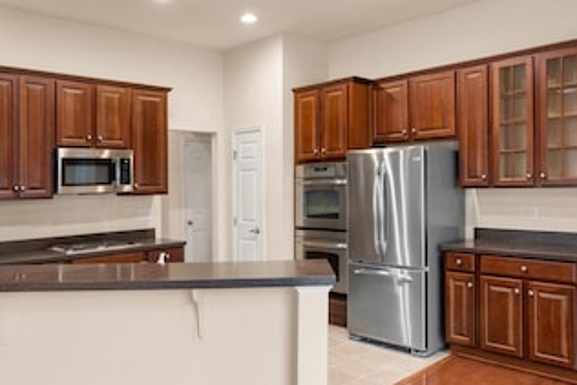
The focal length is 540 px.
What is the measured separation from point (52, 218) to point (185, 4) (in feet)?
7.76

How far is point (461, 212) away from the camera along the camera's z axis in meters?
4.98

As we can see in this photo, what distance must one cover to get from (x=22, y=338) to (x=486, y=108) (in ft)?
12.8

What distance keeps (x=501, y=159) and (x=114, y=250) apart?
3.46 meters

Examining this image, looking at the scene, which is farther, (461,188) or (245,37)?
(245,37)

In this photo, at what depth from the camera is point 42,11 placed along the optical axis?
4.97 metres

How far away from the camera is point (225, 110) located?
6.41 metres

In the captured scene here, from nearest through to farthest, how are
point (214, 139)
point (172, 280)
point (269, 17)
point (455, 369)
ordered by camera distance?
point (172, 280) < point (455, 369) < point (269, 17) < point (214, 139)

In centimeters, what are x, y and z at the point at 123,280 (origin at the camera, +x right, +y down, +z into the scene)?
(-68, 36, 219)

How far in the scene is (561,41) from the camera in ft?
14.6

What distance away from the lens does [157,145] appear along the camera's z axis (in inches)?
215

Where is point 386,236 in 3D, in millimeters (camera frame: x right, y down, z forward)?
(839, 383, 4738)

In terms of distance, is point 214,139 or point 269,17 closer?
point 269,17

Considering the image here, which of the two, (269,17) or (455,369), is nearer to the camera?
(455,369)

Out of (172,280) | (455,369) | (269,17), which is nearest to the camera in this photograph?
(172,280)

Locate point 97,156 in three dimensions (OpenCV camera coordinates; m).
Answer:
(-1.77, -0.34, 4.95)

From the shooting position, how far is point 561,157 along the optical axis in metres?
4.30

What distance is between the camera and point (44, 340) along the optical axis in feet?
7.44

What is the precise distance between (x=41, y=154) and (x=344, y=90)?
2859 millimetres

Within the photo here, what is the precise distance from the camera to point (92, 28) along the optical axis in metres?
5.40

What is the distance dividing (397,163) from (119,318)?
2982 millimetres

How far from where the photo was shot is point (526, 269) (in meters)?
4.12

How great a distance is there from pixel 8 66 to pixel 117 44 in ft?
3.99
